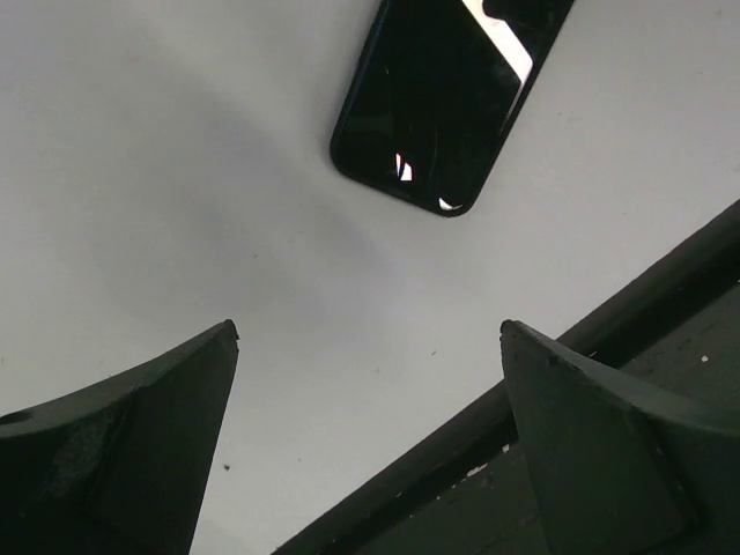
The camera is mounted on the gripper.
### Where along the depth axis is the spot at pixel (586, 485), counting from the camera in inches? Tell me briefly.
Maybe 3.6 inches.

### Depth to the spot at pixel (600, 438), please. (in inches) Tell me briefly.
It's roughly 3.4 inches from the lens.

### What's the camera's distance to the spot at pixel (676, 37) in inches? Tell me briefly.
Its depth is about 8.1 inches.

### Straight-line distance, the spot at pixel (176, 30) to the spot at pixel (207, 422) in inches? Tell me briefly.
Straight line: 6.7 inches.

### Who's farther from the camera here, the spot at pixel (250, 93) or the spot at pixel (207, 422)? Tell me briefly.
The spot at pixel (250, 93) is further away.

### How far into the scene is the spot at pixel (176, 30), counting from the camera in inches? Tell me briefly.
It's 7.7 inches away.

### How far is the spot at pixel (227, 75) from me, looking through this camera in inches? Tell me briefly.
Roughly 8.0 inches from the viewpoint.

